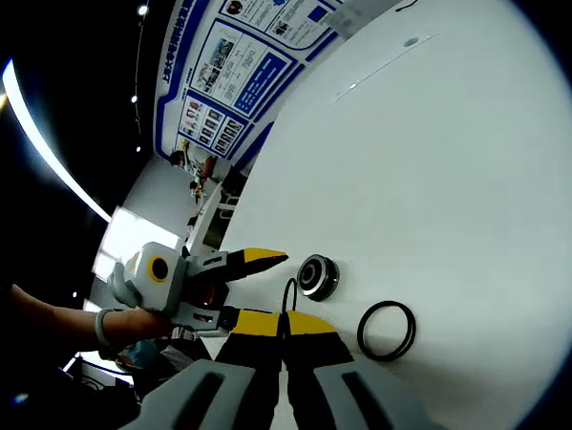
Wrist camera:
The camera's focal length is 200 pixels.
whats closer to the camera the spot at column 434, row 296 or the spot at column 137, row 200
the spot at column 434, row 296
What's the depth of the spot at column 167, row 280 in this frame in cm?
roughly 18 cm
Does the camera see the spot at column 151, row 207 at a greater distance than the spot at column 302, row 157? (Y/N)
Y
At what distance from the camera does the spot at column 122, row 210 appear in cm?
roughly 308 cm
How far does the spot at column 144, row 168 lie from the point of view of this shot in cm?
roughly 348 cm
